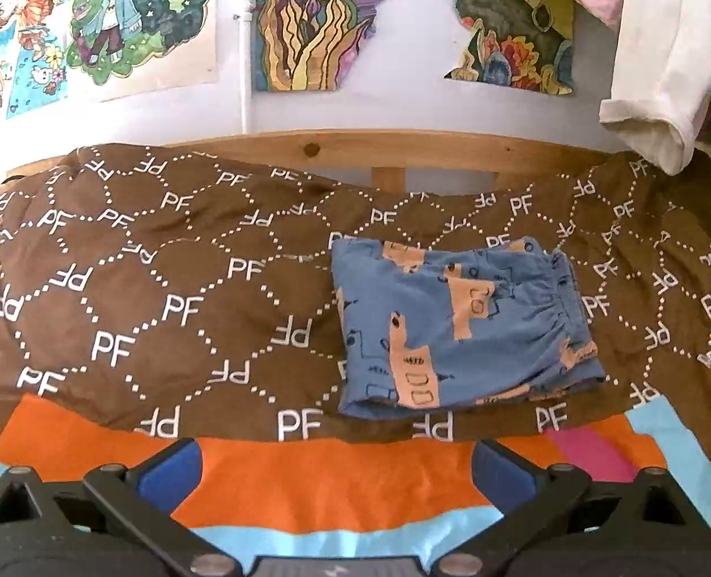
> Is the gap between the camera and the point at (85, 524) smaller than 1 inch?
a: No
b: Yes
a: No
> How far into the scene is the point at (643, 257), counting from the camera?
a: 8.5 inches
b: 15.4 inches
b: 15.4 inches
> Is the point at (487, 73) more remote from the camera than the point at (240, 390)?
a: No
b: Yes
b: Yes
> When you look at this photo, can you tell me which of the two, the point at (366, 81) or the point at (107, 434), is positioned farther away from the camera that took it?
a: the point at (366, 81)
b: the point at (107, 434)
a: the point at (366, 81)
> what depth is the point at (554, 453) at
a: 10.4 inches
b: 21.9 inches
c: 46.3 inches
a: 10.4 inches
